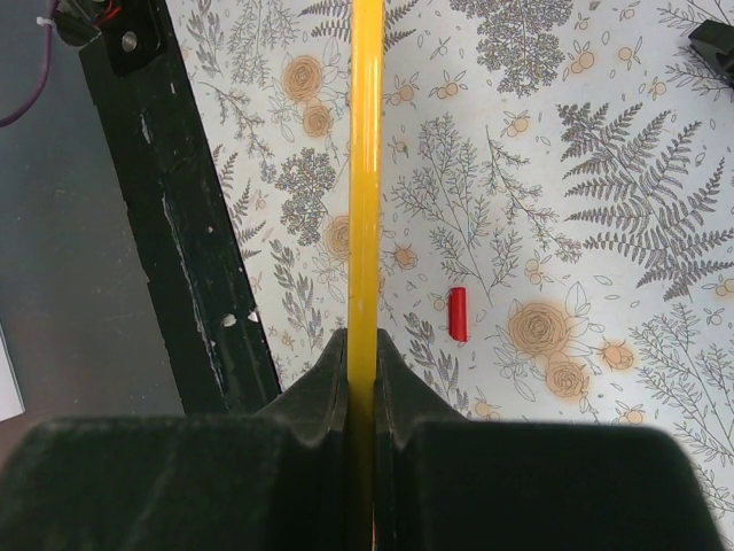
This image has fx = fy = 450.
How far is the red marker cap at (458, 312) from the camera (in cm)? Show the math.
Actual size ≈ 4.1 cm
Opposite edges: (458, 287), (458, 340)
Size in the image = 340 - 287 = 53 px
Distance from the camera = focal length × actual size / size in the image = 450 × 4.1 / 53 = 34.8 cm
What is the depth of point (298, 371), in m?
0.413
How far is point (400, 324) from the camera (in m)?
0.376
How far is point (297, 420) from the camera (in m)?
0.076
